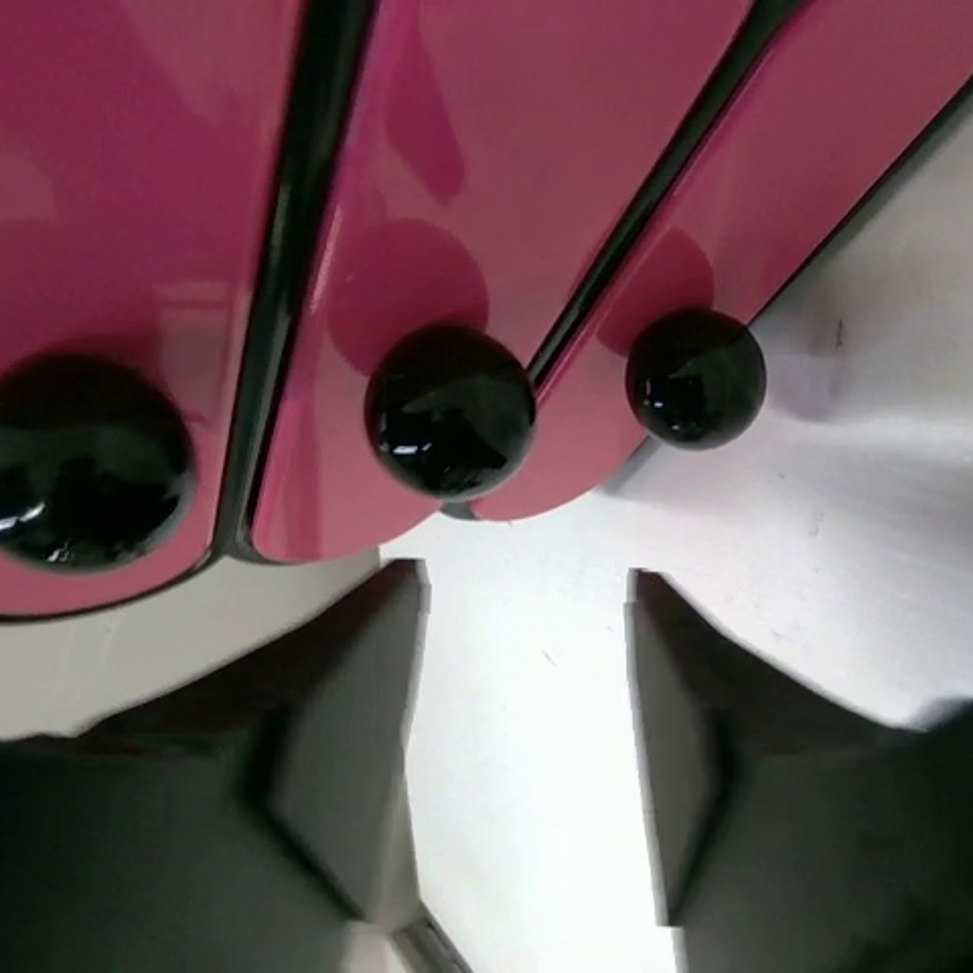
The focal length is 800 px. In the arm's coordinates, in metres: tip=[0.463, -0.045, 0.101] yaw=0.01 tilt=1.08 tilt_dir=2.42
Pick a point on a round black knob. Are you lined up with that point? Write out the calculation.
Round black knob: pixel (73, 455)
Spot straight below the gripper: (812, 512)
Offset right in the picture ≈ 0.000 m
Offset up in the picture ≈ 0.033 m
Picture right, in the arm's axes = (cos(yaw), sin(yaw)) = (cos(0.01), sin(0.01)) = (1.000, 0.010)
Picture up, in the arm's axes = (-sin(yaw), cos(yaw)) = (-0.010, 1.000)
Move = offset right × picture right + offset up × picture up = 0.000 × (1.000, 0.010) + 0.033 × (-0.010, 1.000) = (0.000, 0.033) m
Goal = tip + move = (0.463, -0.045) + (0.000, 0.033) = (0.463, -0.012) m
Length of the move = √(0.000² + 0.033²) = 0.033 m
Lined up (within 0.02 m)? 0.033 ≥ 0.02, so no
